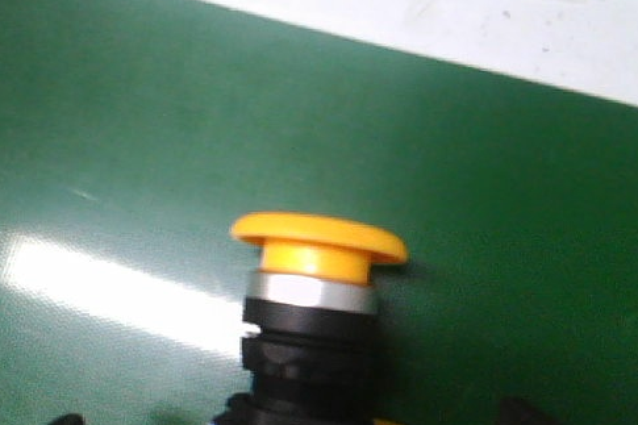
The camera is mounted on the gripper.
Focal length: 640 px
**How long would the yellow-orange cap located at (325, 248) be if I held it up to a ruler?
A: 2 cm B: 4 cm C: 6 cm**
B

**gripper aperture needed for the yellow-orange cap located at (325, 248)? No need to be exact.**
1 cm

